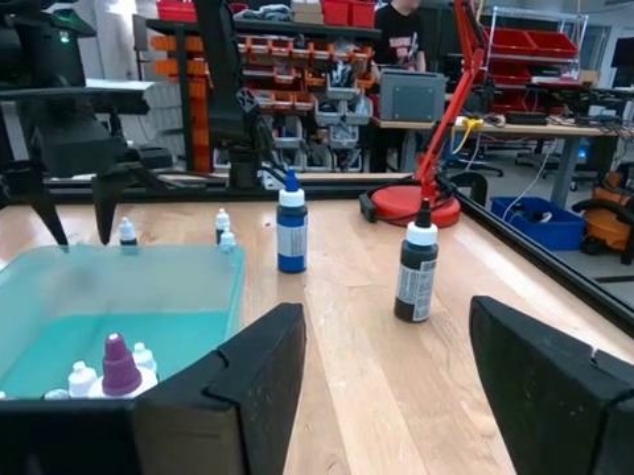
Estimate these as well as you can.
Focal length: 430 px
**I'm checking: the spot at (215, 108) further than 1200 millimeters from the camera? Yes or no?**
No.

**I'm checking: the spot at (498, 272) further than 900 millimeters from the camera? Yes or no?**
No.

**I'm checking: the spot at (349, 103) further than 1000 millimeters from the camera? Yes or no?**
Yes.

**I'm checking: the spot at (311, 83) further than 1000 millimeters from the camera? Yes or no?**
Yes.

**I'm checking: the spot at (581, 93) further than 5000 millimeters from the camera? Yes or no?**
No.

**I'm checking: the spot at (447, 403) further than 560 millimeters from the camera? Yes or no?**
No.

